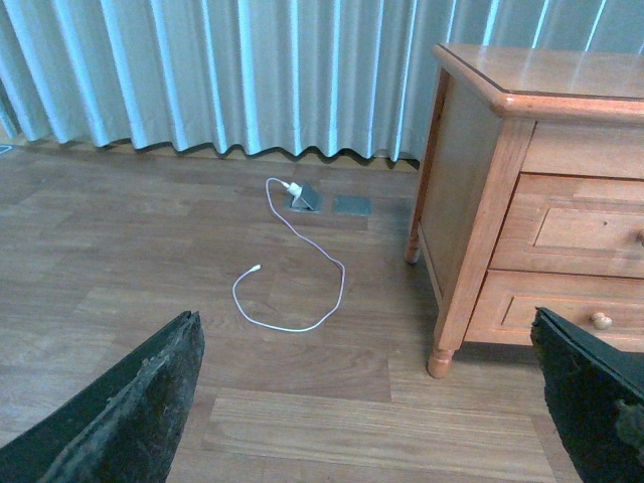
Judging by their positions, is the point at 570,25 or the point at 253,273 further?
the point at 570,25

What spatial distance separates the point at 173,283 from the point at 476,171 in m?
0.723

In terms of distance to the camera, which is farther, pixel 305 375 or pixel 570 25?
pixel 570 25

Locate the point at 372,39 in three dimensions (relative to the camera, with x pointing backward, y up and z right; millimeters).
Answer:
(-1341, 696, 172)

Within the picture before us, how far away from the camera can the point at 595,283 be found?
578mm

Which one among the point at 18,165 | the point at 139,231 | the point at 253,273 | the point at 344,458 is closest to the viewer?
the point at 344,458

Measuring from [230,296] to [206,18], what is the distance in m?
0.940

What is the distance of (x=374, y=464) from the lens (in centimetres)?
60.5

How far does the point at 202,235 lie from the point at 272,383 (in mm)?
546

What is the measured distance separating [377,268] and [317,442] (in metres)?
0.491

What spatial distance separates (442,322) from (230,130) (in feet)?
3.879

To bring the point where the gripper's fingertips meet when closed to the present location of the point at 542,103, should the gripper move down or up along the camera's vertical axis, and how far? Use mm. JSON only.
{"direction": "up", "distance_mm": 177}

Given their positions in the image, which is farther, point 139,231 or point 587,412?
point 139,231

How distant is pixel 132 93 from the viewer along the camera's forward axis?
1461 mm

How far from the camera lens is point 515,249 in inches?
21.73

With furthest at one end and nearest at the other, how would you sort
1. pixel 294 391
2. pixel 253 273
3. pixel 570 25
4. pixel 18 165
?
1. pixel 18 165
2. pixel 570 25
3. pixel 253 273
4. pixel 294 391

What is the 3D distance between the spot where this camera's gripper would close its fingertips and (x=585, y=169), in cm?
50.7

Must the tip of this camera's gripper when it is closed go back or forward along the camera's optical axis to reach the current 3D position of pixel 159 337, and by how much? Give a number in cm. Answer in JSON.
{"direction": "back", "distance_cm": 1.8}

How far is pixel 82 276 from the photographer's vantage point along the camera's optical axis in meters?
0.966

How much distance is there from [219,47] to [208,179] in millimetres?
448

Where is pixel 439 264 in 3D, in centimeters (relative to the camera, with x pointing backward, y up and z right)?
(-73.7, -3.2, 21.6)

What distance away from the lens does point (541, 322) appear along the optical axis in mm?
95

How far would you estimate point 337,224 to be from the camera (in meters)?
1.197

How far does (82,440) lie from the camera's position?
0.061 metres

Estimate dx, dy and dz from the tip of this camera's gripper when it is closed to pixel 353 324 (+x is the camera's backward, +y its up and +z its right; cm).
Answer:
(-75.7, -14.4, 6.0)

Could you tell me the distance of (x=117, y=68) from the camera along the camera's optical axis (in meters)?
1.386

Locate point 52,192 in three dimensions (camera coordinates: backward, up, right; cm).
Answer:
(-132.1, 18.0, -89.3)
